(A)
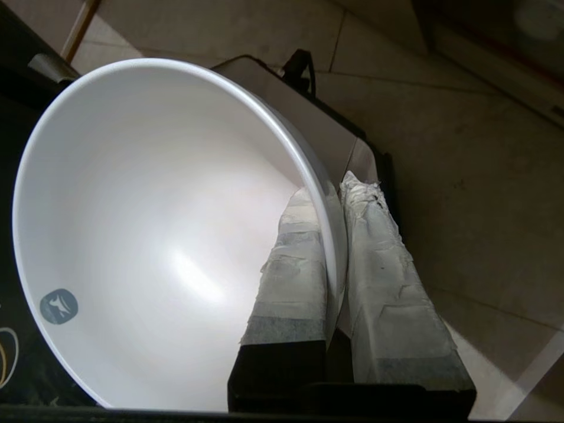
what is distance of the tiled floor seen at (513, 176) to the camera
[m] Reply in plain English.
I'd estimate 0.573 m.
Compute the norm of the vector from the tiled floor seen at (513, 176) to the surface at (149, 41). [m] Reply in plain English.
About 0.843 m.
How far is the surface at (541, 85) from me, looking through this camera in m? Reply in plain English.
That's 0.469 m.
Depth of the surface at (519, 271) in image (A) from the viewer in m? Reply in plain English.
Roughly 0.565 m.
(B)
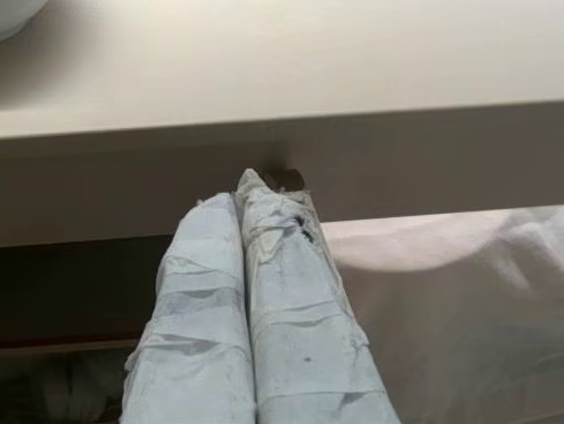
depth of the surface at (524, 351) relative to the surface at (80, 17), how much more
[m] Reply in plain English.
0.395 m behind.
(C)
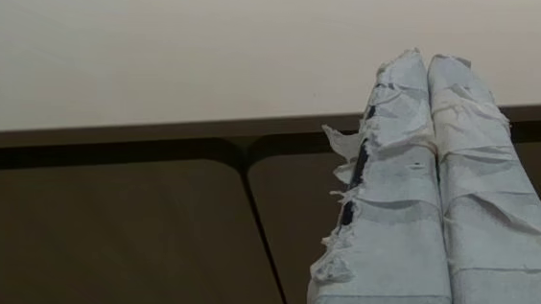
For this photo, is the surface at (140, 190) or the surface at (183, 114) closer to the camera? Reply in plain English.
Pretty sure it's the surface at (183, 114).
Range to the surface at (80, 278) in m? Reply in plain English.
It's about 0.521 m away.
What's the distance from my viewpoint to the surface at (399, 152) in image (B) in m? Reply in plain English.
It's roughly 0.382 m from the lens.
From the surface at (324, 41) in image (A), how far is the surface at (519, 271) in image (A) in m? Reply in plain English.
That's roughly 0.527 m.
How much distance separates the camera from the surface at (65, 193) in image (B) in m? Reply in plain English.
I'd estimate 0.372 m.
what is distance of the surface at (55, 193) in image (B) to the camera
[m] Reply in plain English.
About 0.371 m from the camera.
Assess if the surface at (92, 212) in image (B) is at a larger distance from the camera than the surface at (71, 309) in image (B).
no
